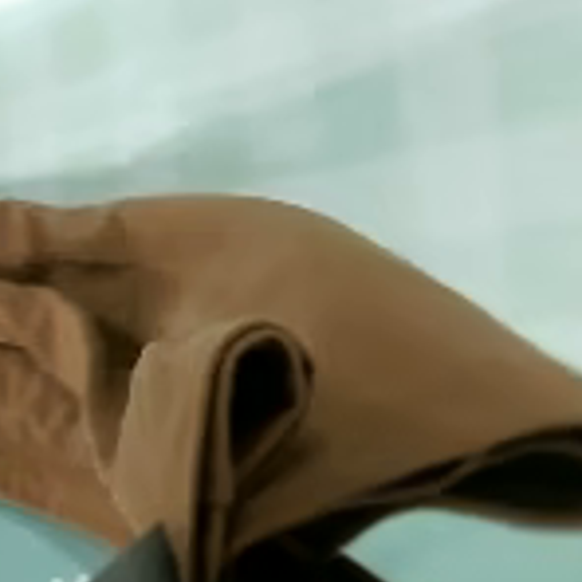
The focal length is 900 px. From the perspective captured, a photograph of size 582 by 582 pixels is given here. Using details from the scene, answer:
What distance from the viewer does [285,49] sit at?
0.43 metres

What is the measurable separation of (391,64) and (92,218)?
17.2 centimetres

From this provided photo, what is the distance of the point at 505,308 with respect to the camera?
1.247 feet

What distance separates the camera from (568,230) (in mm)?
373

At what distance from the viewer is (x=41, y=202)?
497 mm

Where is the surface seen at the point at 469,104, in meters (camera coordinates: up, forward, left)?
(0.077, 0.392, -0.073)

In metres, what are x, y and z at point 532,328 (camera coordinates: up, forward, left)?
(-0.015, 0.374, -0.096)

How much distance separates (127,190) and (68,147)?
48mm

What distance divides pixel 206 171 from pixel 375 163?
0.09 m

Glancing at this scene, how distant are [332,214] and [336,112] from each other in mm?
46

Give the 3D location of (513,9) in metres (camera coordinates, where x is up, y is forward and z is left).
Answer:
(0.113, 0.386, -0.088)

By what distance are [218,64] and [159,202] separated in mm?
73

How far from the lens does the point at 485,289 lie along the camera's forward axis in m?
0.38

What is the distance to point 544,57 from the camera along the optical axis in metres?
0.38

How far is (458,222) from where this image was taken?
392mm

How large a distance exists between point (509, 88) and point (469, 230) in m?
0.06

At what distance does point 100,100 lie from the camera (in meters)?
0.48

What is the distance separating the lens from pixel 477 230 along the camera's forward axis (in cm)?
38.8
